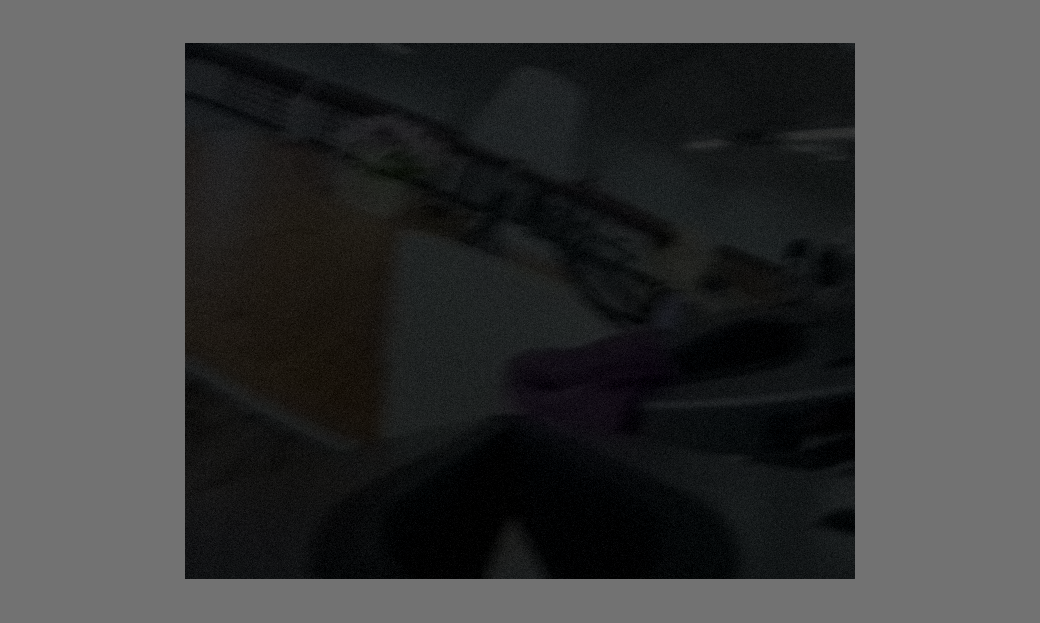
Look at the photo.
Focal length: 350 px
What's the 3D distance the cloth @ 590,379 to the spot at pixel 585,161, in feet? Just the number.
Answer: 17.6
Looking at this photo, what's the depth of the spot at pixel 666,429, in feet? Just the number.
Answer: 0.5
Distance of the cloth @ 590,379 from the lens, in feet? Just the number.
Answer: 0.5
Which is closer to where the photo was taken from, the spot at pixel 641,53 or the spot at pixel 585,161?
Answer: spot at pixel 641,53
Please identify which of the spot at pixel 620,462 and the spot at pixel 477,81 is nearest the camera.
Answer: spot at pixel 620,462
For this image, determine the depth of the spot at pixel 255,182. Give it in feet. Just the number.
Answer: 1.5
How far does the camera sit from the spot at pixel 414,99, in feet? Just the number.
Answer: 15.4
